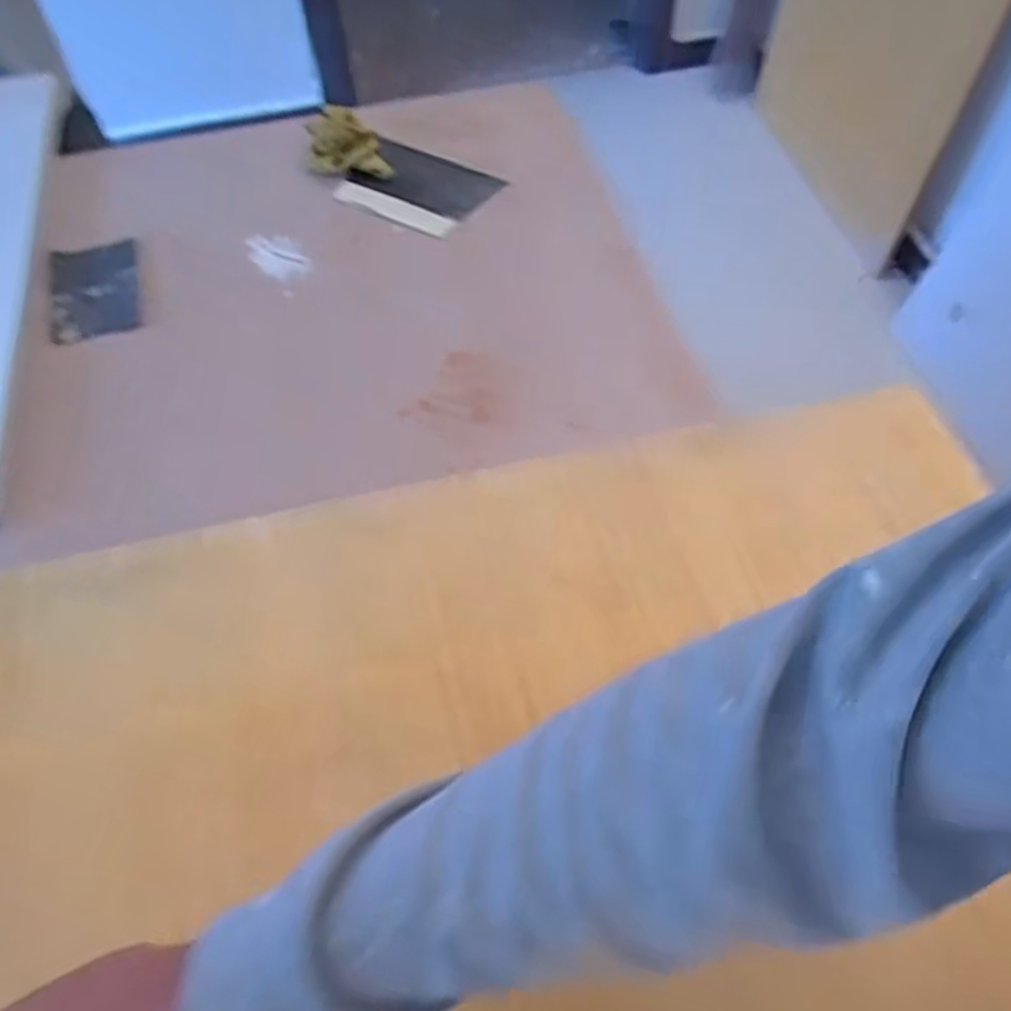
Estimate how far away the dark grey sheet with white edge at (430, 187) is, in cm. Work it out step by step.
Edge pixels: (334, 195), (506, 182)
Physical span ≈ 16.4 cm
Apparent span = √((506 − 334)² + (195 − 182)²) = 172 px
Focal length ≈ 830 px
Depth = focal length × physical span ÷ apparent span = 830 × 16.4 ÷ 172 = 79.1 cm
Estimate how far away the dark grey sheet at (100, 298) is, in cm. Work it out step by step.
Edge pixels: (96, 246), (96, 337)
Physical span ≈ 7.9 cm
Apparent span = 337 − 246 = 91 px
Depth = focal length × physical span ÷ apparent span = 830 × 7.9 ÷ 91 = 72.1 cm
